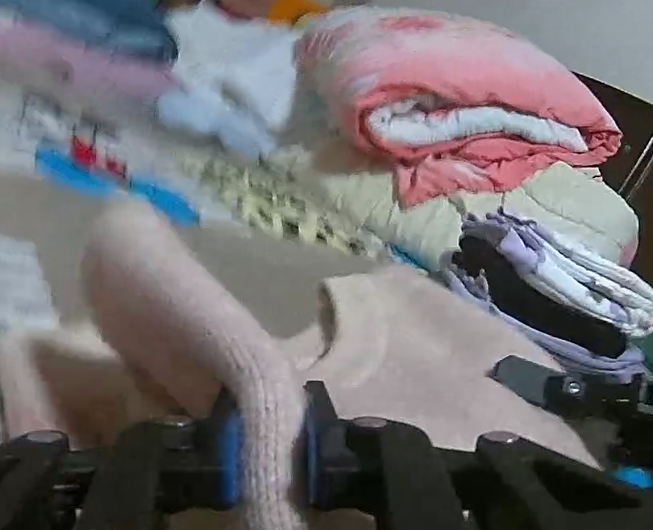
Q1. Where along the depth axis is the spot at pixel <256, 152>, counting from the camera?
A1. 117.1 cm

Q2. Where along the depth axis is the spot at pixel <326, 79>, counting from the camera?
A2. 114.6 cm

Q3. Where along the depth axis is the spot at pixel <351, 240>, counting from the camera?
A3. 91.9 cm

Q4. Where along the depth axis is the spot at pixel <291, 122>, counting from the camera?
A4. 132.1 cm

Q5. Where along the depth axis is the spot at pixel <357, 39>, counting from the camera?
A5. 113.8 cm

Q6. Where along the depth axis is the spot at pixel <220, 2>, counting from the camera?
A6. 171.4 cm

Q7. From this vantage point, how far off is the spot at pixel <292, 320>?
A7. 51.2 cm

Q8. Give the 3D distance separating the spot at pixel <351, 240> and the spot at pixel <292, 320>.
A8. 42.1 cm

